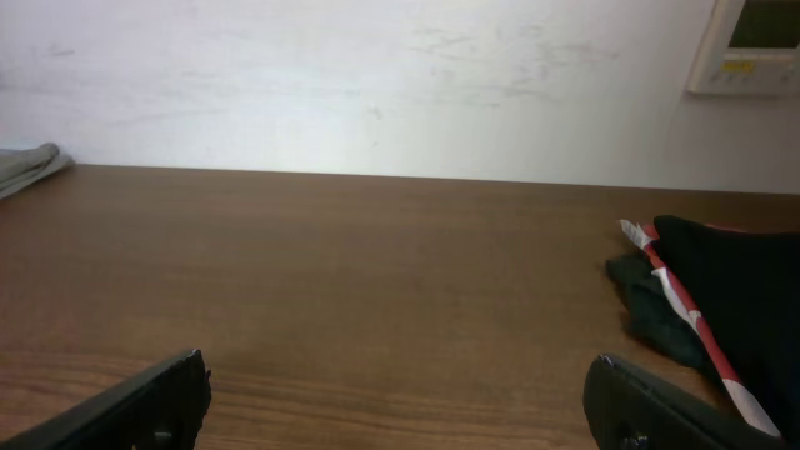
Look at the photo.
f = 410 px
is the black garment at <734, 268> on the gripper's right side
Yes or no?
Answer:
yes
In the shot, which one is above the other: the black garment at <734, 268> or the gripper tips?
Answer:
The black garment at <734, 268> appears above the gripper tips in the shot.
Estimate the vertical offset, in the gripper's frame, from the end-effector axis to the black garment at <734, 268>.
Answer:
Shift 0.117 m down.
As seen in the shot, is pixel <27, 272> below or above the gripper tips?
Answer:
In the shot, pixel <27, 272> is above the gripper tips.
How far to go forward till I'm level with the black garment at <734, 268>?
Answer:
The black garment at <734, 268> is 0.245 m ahead.
